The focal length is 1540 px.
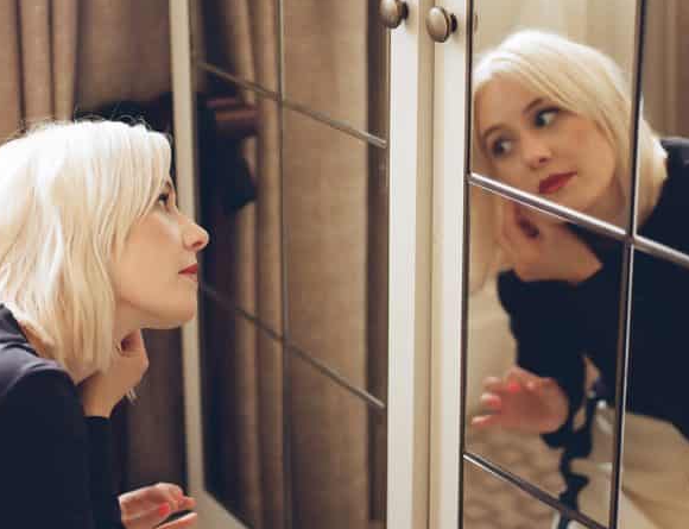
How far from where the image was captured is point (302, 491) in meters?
2.16

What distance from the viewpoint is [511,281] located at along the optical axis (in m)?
1.72

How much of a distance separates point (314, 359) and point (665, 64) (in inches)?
30.1

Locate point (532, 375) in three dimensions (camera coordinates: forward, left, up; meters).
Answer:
(1.80, -0.22, -0.13)

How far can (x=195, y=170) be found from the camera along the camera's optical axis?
7.02 feet

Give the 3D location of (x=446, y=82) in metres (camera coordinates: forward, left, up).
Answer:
(1.66, -0.11, 0.20)

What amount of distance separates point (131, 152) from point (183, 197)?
0.63 meters

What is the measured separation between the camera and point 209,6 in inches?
81.1

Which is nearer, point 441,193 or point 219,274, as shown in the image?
point 441,193

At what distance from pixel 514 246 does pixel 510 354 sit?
0.54 ft

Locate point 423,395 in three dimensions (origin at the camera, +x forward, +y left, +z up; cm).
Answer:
(181, -9, -15)

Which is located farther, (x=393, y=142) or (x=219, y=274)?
(x=219, y=274)

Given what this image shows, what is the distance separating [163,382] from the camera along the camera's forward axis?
2.35 meters

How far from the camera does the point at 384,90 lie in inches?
69.2

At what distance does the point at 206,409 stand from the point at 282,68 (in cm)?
60

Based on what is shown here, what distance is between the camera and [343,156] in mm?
1882

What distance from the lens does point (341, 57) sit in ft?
6.03

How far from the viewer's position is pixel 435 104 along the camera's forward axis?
66.6 inches

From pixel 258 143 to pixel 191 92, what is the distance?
0.49 ft

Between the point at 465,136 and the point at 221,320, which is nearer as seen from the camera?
the point at 465,136

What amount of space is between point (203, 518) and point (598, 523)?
0.88m
